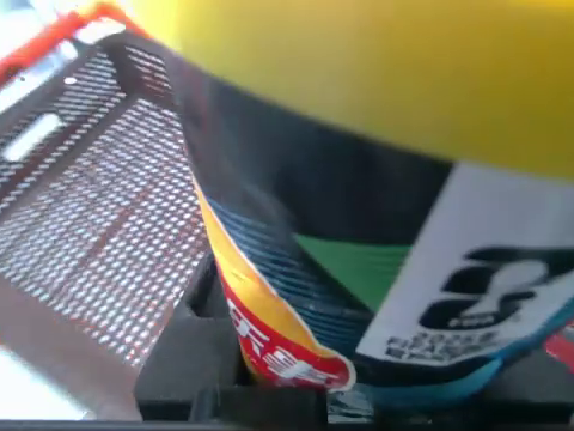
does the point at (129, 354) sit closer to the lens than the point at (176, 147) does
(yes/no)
Yes
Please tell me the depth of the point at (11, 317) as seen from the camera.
Maybe 37.6 cm.
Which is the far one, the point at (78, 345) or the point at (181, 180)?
The more distant is the point at (181, 180).
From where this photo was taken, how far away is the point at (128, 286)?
I'd say 41.7 cm.
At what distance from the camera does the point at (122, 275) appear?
42.2 cm from the camera.
